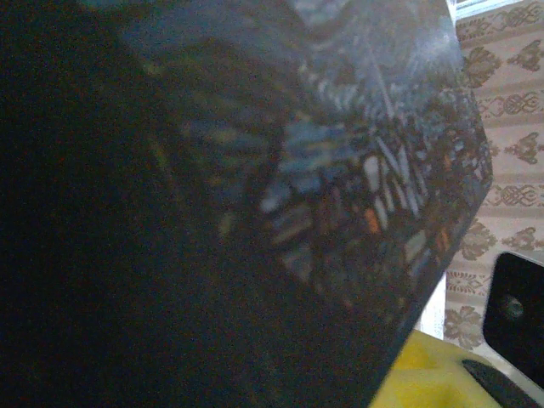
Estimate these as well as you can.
Input: From this vantage point, how far off is point (529, 53)?
Output: 50.0 cm
Input: what depth is point (469, 260) at
Output: 52.5 cm
Input: Verify: point (489, 120) has smaller depth from the camera than point (531, 283).
Output: No
